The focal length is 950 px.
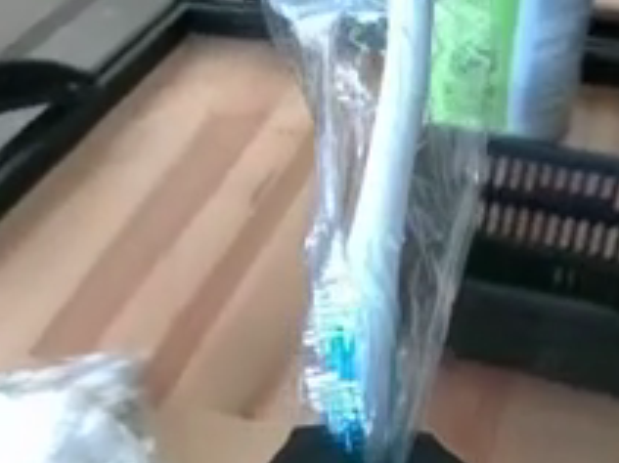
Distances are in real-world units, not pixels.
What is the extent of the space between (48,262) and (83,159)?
100 mm

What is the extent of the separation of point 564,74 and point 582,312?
21.7 cm

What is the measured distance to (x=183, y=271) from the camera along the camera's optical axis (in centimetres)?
47.1

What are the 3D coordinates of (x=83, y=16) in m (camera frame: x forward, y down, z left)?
(3.059, -0.676, 0.718)

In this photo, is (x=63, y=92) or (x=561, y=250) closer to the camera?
(x=561, y=250)

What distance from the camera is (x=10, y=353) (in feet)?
1.388

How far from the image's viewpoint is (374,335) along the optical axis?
94 millimetres

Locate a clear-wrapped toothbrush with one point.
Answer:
[362, 118]

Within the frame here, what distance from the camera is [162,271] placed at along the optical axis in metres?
0.471

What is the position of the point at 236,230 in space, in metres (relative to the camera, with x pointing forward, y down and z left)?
(0.499, 0.000, 0.039)

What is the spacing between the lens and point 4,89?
0.562m

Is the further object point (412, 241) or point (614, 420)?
point (614, 420)

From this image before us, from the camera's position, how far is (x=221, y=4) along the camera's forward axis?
696 mm

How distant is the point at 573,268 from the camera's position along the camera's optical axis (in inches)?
18.34

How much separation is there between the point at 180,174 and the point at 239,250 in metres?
0.083

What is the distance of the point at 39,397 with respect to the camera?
0.367 m

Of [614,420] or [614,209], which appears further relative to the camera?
[614,209]

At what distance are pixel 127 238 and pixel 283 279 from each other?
9.0 centimetres
